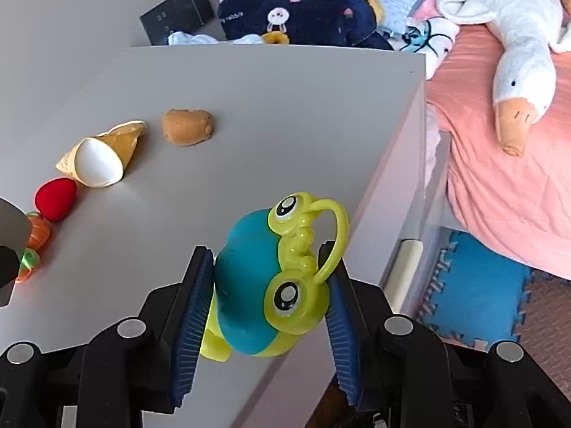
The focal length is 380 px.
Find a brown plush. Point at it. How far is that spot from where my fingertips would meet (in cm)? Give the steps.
Where the fingertips would meet: pixel (269, 266), depth ≈ 12.9 cm
Brown plush: pixel (185, 127), depth ≈ 32.9 cm
Ahead = object depth - fingertip depth = 32.9 - 12.9 = 20.0 cm
Right of the fingertips ≈ -7.3 cm
Down from the fingertips ≈ -6.7 cm
Total distance = √(ahead² + right² + down²) = √(20.0² + (-7.3)² + (-6.7)²) = 22.3 cm
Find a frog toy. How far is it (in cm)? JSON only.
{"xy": [270, 285], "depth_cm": 11.0}
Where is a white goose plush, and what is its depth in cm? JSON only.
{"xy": [517, 2], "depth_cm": 73.1}
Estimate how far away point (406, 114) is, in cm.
30.8
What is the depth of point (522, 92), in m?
0.579
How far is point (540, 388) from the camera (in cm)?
4.9
